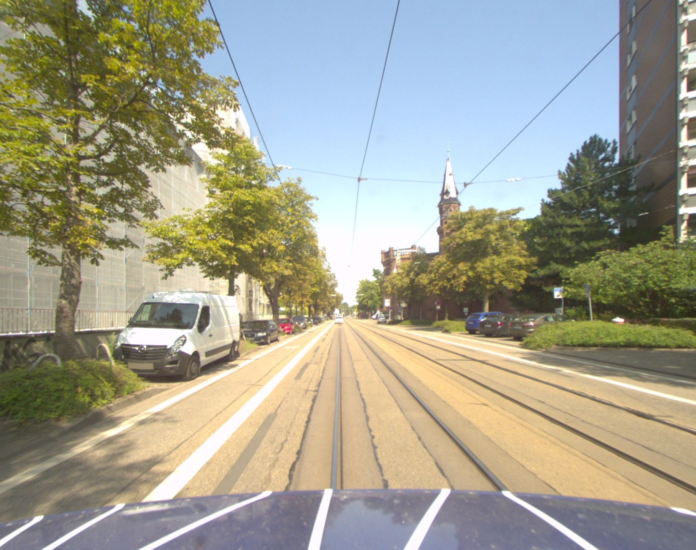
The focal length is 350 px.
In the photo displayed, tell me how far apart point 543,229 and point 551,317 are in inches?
297

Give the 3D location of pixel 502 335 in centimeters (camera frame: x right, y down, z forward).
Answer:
(931, 379, 2141)

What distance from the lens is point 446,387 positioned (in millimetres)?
8368

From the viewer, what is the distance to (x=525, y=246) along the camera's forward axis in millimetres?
29934

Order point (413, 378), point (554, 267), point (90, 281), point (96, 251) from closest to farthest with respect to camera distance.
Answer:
point (96, 251), point (413, 378), point (90, 281), point (554, 267)

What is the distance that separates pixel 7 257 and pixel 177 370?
694 inches

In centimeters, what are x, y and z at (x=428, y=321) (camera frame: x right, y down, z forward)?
(1198, 728, 5282)

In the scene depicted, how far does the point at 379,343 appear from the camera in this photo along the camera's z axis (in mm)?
21833

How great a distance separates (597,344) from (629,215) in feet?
54.3

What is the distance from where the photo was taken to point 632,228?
31034 millimetres

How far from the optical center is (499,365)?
40.2 ft

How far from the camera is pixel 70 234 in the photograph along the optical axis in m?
6.16

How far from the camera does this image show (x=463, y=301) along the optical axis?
50791mm

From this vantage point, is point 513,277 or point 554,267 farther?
point 513,277

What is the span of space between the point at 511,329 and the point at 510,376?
10.2m

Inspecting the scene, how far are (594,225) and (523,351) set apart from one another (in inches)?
600

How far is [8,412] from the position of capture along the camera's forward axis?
4813 millimetres

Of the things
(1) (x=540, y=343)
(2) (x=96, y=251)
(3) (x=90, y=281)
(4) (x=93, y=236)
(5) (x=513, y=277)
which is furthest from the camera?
(5) (x=513, y=277)

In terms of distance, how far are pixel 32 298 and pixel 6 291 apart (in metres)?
3.44

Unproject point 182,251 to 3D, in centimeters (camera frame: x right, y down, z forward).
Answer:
(-704, -96, 1451)

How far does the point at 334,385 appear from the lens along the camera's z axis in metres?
9.01

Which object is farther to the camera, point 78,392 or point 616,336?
point 616,336

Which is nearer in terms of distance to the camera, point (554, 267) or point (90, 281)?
point (90, 281)
